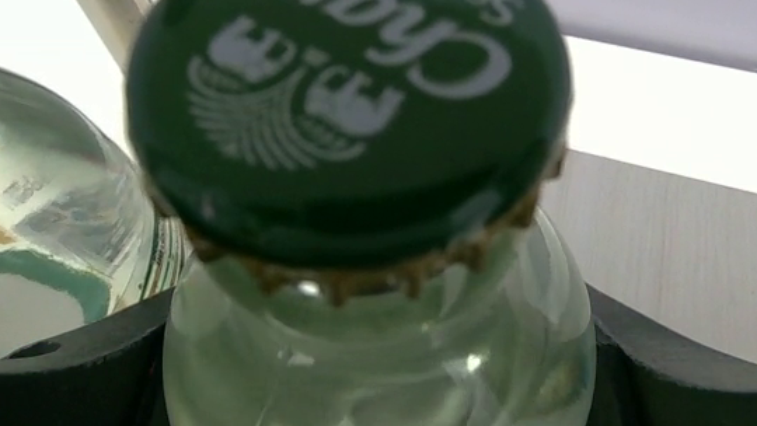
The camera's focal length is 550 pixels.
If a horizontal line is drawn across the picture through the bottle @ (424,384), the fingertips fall above it.
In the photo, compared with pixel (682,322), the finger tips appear higher.
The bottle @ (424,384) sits 77 mm from the gripper's fingertips.
